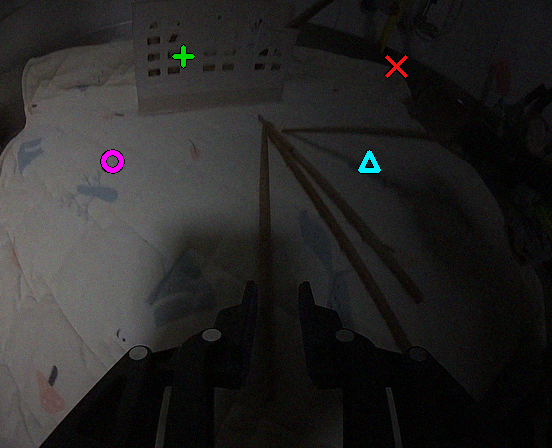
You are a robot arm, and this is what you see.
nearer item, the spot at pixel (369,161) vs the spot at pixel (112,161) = spot at pixel (112,161)
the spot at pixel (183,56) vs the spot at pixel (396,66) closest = spot at pixel (183,56)
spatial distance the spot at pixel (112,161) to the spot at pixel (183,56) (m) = 0.13
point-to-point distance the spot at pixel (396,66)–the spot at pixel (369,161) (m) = 0.39
